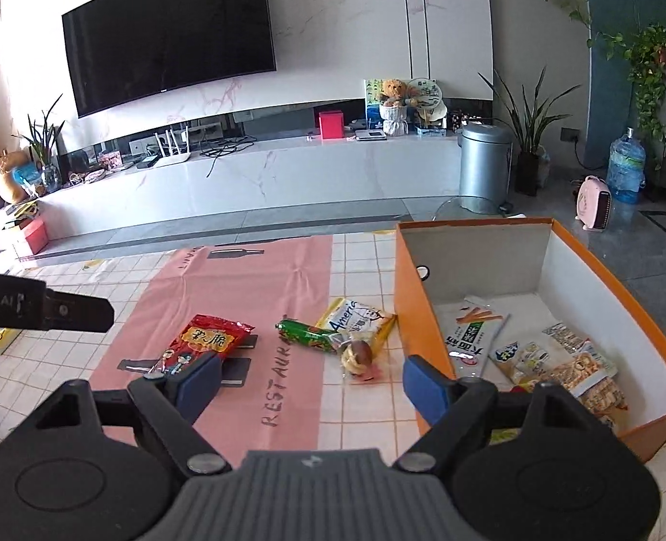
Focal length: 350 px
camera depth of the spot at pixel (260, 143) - 6.0 ft
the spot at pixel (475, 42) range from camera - 5.1 ft
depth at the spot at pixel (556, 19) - 4.7 ft
